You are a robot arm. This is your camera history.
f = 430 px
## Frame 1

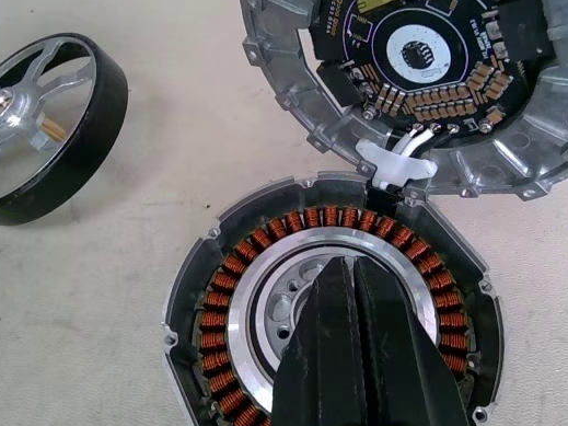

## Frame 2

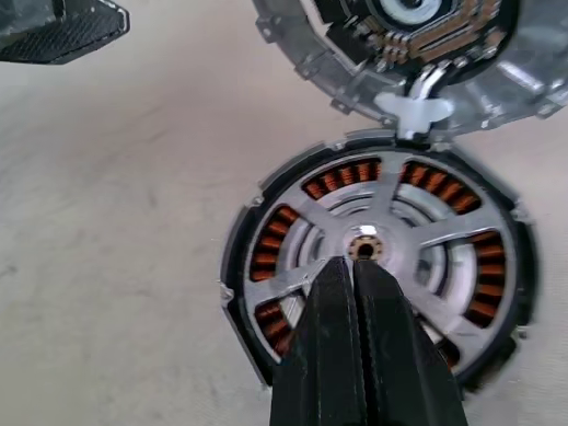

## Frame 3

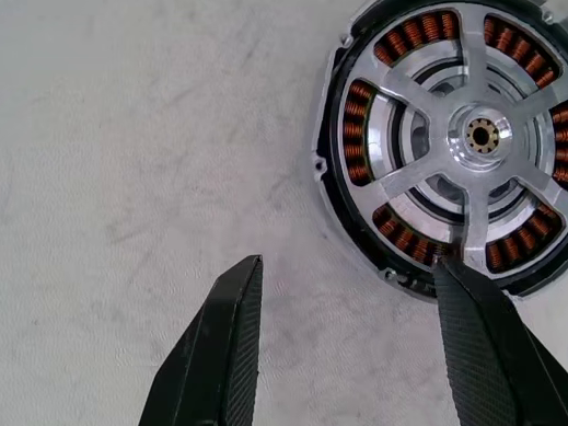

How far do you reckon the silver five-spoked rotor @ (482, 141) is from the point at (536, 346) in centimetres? approximately 6.9 cm
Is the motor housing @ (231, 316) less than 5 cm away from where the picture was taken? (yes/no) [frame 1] no
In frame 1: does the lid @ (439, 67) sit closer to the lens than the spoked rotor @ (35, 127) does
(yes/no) yes
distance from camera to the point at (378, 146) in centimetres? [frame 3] approximately 12.3 cm
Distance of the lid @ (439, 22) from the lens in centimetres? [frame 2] approximately 10.3 cm
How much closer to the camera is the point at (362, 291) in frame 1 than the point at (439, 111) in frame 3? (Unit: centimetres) 4.0 cm
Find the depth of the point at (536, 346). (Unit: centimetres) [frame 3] approximately 6.7 cm
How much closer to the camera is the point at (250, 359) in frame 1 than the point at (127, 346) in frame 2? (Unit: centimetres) 4.7 cm
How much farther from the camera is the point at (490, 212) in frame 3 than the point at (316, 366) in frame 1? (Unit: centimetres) 5.8 cm
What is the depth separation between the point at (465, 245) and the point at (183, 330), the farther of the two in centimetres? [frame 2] approximately 4.1 cm
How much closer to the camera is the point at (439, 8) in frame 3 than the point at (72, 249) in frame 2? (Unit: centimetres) 7.5 cm
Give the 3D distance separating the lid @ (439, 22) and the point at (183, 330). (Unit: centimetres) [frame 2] approximately 12.8 cm
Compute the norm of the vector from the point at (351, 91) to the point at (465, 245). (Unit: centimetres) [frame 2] approximately 5.7 cm
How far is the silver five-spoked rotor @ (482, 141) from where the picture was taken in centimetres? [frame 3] approximately 11.9 cm
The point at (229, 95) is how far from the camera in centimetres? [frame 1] approximately 19.6 cm
